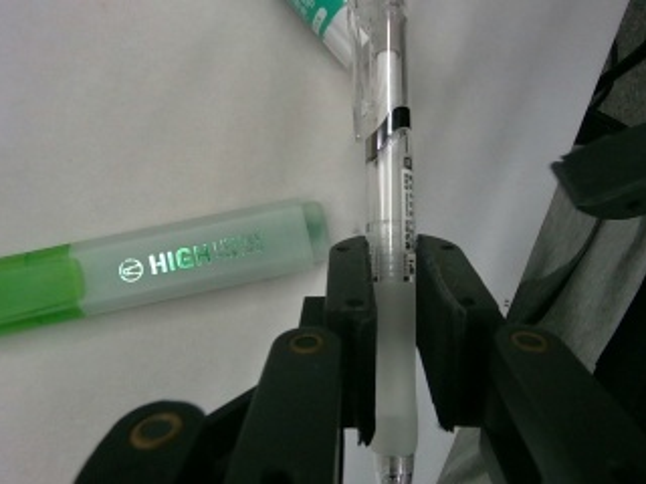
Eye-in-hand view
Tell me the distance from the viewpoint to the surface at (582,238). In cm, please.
About 29.6 cm
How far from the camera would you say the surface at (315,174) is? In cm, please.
About 16.4 cm
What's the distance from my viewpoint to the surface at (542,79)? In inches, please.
About 7.1 in
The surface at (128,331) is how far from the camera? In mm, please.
About 153 mm
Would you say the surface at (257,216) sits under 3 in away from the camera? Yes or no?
No
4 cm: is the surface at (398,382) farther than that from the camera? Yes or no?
Yes
